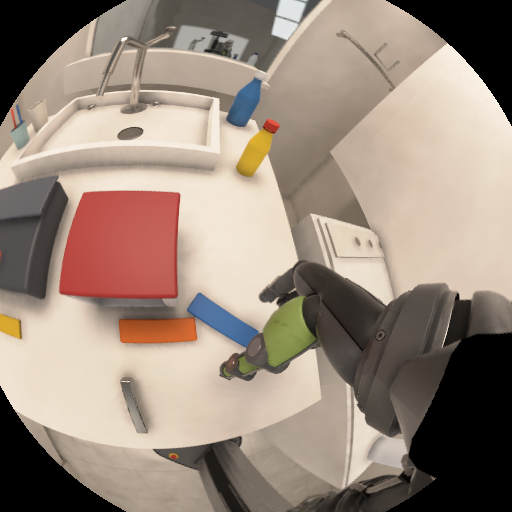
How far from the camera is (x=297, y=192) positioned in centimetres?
165.5

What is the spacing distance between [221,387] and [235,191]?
32.3 centimetres

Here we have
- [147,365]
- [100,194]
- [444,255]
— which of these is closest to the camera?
[100,194]

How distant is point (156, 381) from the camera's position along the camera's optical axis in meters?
0.147

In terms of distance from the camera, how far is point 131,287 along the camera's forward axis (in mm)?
112

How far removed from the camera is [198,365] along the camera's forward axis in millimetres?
180

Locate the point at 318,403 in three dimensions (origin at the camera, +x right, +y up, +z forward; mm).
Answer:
(169, -398, 324)

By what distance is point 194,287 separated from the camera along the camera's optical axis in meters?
0.217

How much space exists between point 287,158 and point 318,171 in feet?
1.115

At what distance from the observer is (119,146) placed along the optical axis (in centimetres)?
18.6

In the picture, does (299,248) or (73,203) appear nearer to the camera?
(73,203)

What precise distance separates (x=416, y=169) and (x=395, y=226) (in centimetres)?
23.1

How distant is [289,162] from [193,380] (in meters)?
1.507

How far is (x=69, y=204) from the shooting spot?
15.5 centimetres

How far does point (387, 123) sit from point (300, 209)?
4.021ft

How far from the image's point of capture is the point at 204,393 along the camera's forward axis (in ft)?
0.545

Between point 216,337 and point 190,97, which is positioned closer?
point 216,337

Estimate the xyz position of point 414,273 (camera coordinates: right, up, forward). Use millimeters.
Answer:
(527, -58, 401)

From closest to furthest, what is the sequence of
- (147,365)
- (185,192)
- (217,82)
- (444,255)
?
1. (147,365)
2. (185,192)
3. (444,255)
4. (217,82)

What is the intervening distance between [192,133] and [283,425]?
39.44 inches

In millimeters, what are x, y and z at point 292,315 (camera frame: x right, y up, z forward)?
(19, -31, 84)

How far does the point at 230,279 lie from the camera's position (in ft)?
0.800

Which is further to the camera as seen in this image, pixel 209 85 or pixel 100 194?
pixel 209 85
